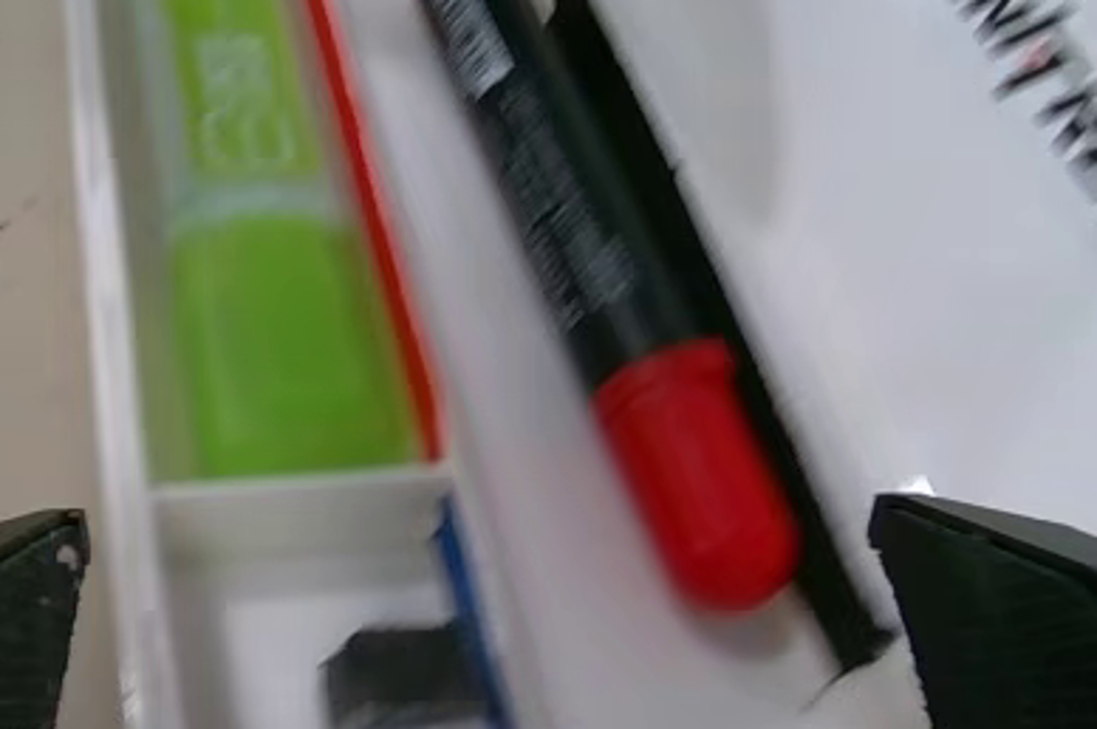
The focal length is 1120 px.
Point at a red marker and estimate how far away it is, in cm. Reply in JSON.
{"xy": [663, 377], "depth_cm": 14.6}
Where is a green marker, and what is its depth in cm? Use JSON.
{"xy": [289, 363], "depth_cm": 14.1}
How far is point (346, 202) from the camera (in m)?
0.157
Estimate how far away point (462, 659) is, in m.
0.127
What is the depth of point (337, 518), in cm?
13.6
